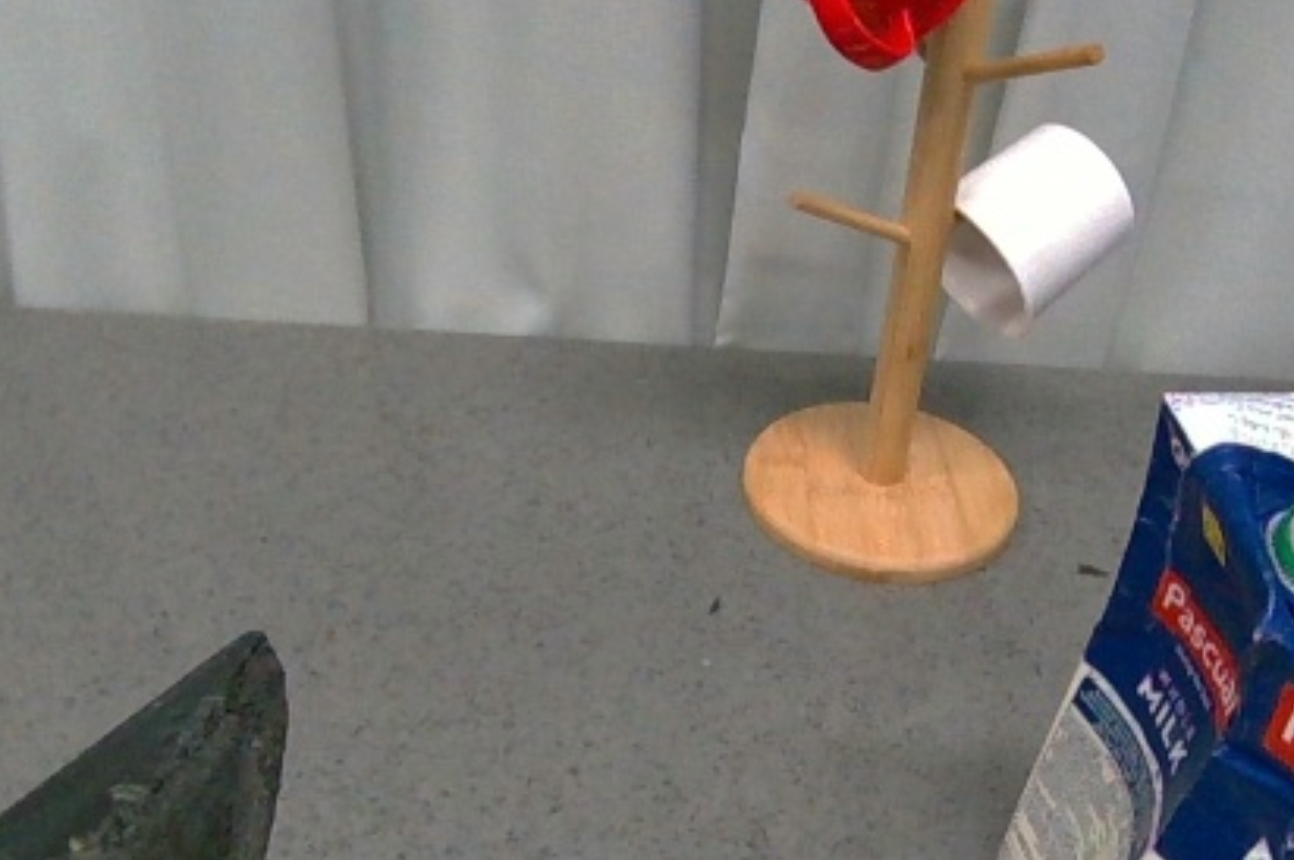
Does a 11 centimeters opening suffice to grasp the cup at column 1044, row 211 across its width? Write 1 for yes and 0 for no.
1
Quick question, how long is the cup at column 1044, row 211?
9.2 centimeters, roughly.
